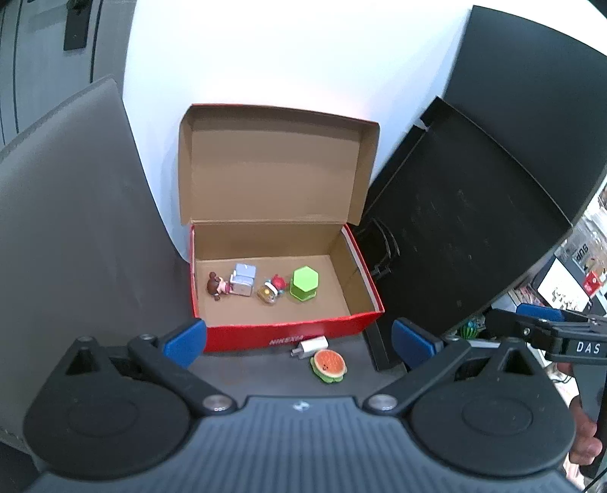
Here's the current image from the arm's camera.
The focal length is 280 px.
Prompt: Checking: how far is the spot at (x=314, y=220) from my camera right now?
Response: The spot at (x=314, y=220) sits about 55.8 centimetres away.

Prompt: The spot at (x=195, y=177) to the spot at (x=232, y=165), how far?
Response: Estimated: 6.4 centimetres.

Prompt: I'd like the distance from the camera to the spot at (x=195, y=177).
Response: The camera is 42.5 centimetres from the spot at (x=195, y=177).

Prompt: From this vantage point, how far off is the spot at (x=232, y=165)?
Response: Around 44.4 centimetres.

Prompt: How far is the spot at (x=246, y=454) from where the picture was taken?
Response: Around 4.5 centimetres.

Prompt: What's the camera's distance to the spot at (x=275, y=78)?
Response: That's 40.8 centimetres.

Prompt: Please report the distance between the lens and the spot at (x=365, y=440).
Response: Maybe 4.9 centimetres.

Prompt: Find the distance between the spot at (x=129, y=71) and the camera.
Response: I'd say 29.2 centimetres.

